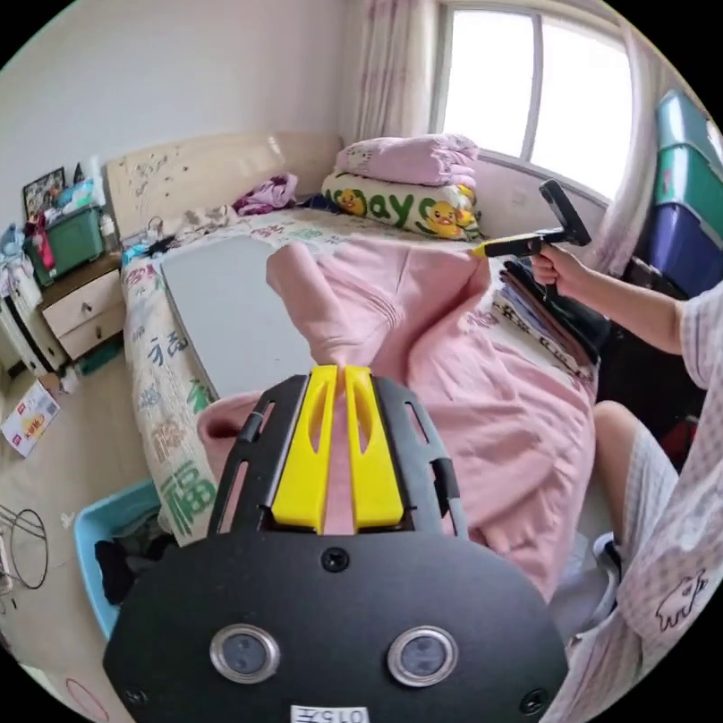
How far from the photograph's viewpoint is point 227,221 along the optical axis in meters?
1.210

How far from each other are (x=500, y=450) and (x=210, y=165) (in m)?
2.136

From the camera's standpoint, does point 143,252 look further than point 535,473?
Yes

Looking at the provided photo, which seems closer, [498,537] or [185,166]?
[498,537]

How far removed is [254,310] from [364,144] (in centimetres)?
135.3

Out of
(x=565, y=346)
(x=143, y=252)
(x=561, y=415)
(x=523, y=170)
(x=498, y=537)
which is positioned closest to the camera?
(x=498, y=537)

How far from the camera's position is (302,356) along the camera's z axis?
0.488 metres

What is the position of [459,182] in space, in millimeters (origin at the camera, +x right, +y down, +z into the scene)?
(549, -965, 1107)

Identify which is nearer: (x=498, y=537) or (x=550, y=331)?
(x=498, y=537)

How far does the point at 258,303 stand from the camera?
0.622 meters

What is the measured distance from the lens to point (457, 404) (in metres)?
0.393

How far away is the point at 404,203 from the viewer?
1195 millimetres

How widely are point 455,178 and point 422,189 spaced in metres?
0.200

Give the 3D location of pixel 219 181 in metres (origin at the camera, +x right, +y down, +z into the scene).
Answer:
(-0.977, -1.282, 1.319)

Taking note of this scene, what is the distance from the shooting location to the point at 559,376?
53.8cm

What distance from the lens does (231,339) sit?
1.667 ft

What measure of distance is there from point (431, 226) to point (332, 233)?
536mm

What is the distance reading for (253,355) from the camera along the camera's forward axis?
1.570 feet

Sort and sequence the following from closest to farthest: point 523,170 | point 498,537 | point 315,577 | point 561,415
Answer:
1. point 315,577
2. point 498,537
3. point 561,415
4. point 523,170

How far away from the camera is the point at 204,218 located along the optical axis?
1110 mm

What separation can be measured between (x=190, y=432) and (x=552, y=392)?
2.418 ft

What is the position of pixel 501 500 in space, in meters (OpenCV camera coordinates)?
(0.189, 0.183, 0.277)

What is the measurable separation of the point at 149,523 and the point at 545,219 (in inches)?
91.68
